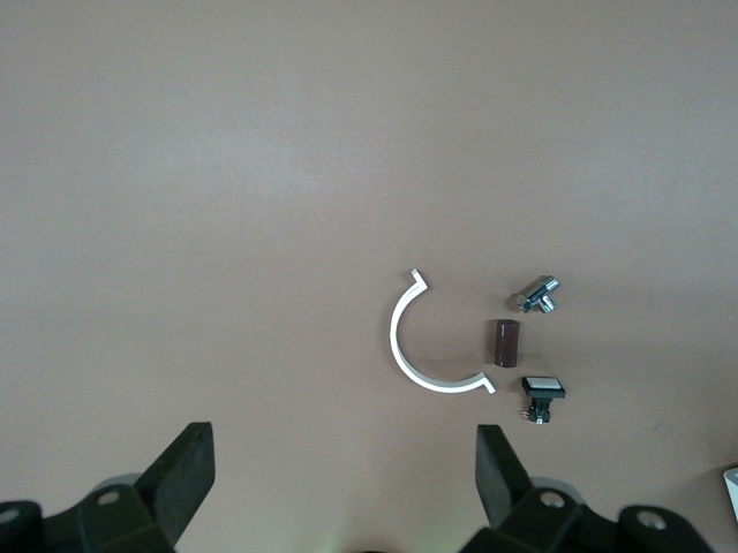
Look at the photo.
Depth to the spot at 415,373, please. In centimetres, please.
62.2
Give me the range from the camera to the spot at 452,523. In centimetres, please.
67.2
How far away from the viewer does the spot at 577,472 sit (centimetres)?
64.8
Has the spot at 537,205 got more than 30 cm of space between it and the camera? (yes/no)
Yes
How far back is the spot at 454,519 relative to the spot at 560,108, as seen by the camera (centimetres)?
9.9
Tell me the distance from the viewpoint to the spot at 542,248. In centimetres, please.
60.1
